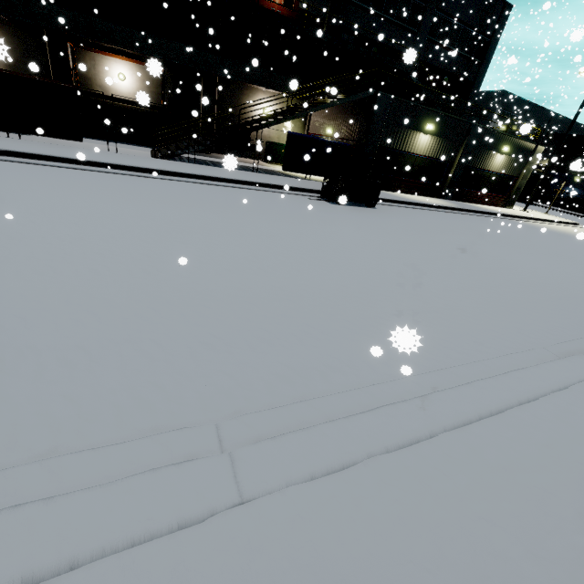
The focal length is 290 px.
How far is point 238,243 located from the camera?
20.6 ft

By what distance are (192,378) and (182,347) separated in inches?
18.7

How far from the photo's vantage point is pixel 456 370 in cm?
356

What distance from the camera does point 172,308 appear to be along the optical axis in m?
3.74

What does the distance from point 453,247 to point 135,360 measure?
9891mm

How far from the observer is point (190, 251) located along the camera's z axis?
5.42 m

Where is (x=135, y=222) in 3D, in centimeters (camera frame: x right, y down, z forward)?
(-335, -150, 625)

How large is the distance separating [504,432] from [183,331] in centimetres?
332

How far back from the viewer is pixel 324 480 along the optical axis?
1.93 meters

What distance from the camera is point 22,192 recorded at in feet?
21.5

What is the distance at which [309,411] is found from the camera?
8.66 ft

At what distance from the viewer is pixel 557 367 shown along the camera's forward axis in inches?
144

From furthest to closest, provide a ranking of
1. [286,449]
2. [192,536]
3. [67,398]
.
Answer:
[67,398] → [286,449] → [192,536]

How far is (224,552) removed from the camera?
1.51 metres

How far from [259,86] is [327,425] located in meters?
22.6

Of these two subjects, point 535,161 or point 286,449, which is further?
point 535,161

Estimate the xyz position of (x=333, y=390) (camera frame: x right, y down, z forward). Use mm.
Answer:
(428, 1012, 3012)

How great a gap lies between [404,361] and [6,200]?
8.14m

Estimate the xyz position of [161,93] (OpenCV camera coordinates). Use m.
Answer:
(-8.33, -12.63, 18.58)

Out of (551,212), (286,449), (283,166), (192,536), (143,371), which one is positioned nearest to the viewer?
(192,536)

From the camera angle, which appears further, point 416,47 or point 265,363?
point 416,47

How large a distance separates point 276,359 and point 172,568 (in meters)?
1.98

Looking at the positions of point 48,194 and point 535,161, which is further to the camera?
point 535,161
